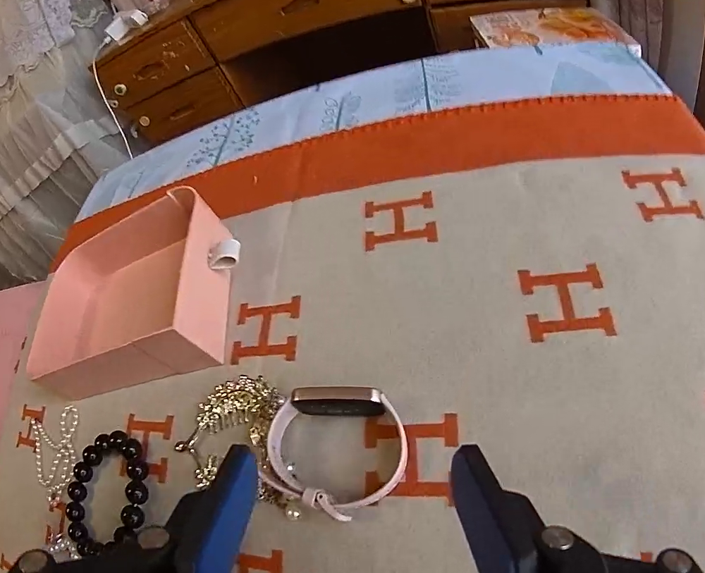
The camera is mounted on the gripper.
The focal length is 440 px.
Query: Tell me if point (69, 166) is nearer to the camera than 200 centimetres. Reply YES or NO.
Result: YES
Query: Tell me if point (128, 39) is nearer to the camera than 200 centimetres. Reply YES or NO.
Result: YES
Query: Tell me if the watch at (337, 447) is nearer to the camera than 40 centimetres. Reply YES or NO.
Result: YES
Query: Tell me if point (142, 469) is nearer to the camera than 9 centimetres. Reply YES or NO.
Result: NO
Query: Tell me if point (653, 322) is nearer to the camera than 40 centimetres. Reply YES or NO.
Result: YES
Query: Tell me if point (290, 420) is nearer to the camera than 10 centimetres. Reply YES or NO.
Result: NO
